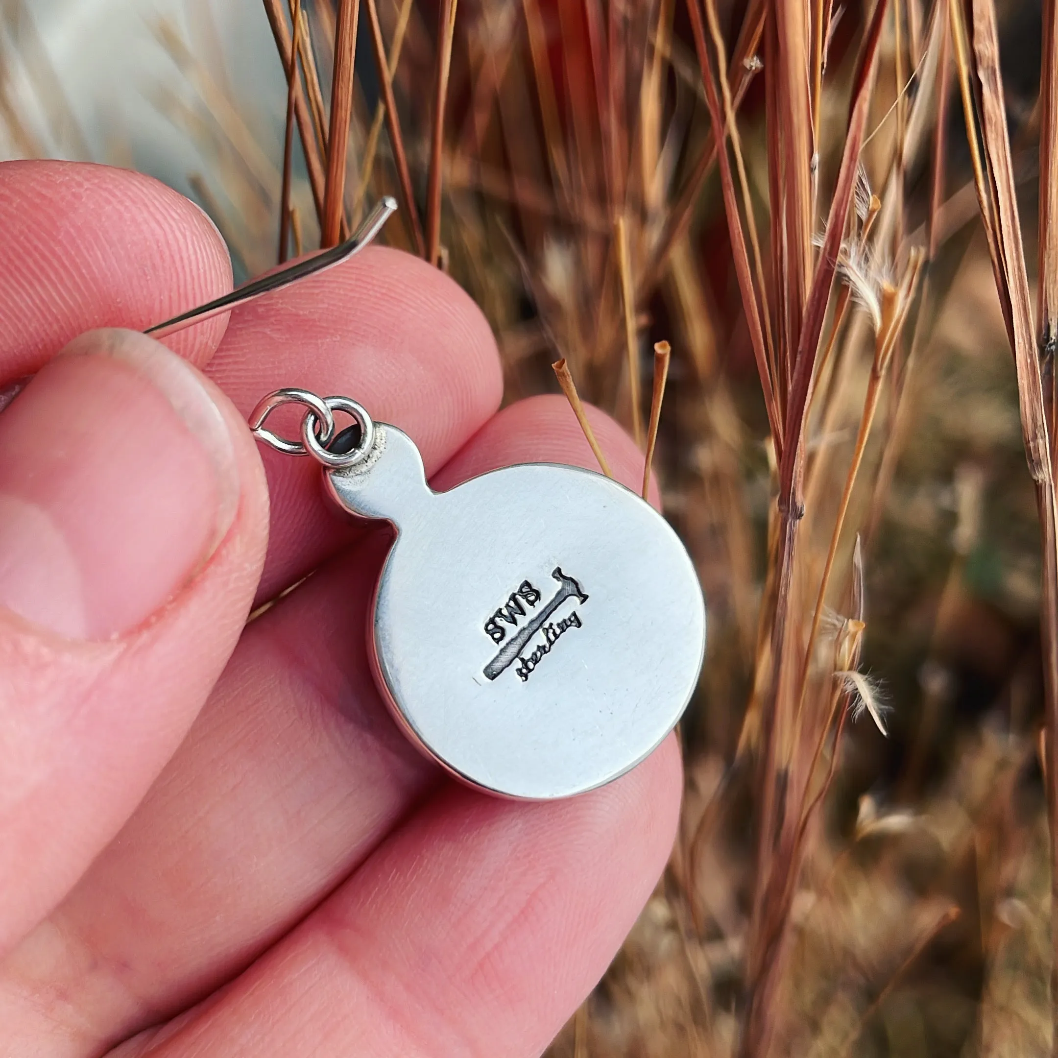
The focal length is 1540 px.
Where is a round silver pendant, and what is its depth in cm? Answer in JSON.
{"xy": [528, 620], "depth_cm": 9.9}
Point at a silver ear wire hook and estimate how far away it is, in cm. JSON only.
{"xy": [286, 273], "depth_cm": 8.5}
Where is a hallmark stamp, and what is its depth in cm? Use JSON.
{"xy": [533, 626], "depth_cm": 9.9}
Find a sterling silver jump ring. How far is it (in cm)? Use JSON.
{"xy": [292, 398], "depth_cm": 9.5}
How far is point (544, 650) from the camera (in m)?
0.099
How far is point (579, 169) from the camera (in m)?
0.111
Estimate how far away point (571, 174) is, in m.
0.113
